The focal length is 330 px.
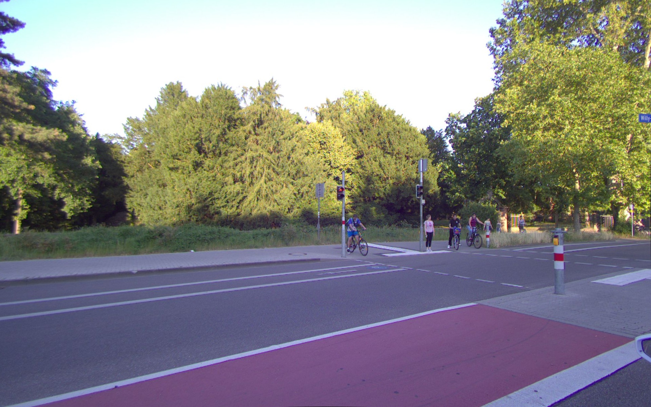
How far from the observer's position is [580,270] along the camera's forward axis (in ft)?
30.2

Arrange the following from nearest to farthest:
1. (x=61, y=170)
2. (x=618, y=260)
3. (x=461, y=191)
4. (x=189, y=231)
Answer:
(x=618, y=260) < (x=189, y=231) < (x=61, y=170) < (x=461, y=191)

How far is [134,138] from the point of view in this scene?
42.4 m

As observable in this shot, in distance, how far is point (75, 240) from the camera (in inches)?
527

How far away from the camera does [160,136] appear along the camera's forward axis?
33.1 m

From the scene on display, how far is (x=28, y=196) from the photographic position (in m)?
41.3

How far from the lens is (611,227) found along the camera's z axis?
30.8 metres

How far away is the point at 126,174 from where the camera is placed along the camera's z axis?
1520 inches

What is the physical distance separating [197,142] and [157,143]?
3.86 m

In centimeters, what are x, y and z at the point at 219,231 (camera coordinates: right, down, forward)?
(-547, 126, 1687)

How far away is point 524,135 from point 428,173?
1422 centimetres

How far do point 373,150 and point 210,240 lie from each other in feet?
93.3

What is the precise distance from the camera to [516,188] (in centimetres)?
5308

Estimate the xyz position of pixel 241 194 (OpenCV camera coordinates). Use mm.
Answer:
(-9084, -1189, 35066)

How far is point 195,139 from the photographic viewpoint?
31991mm

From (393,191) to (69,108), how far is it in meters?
36.2

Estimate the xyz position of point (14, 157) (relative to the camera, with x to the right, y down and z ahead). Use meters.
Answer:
(-28.45, -4.23, 30.32)

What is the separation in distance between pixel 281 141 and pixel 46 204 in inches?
1315

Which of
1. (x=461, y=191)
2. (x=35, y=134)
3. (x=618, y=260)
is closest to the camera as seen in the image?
(x=618, y=260)

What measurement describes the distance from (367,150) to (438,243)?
23.8 metres

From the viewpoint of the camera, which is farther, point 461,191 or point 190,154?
point 461,191

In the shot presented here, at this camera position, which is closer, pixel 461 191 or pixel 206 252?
pixel 206 252

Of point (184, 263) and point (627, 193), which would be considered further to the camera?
point (627, 193)
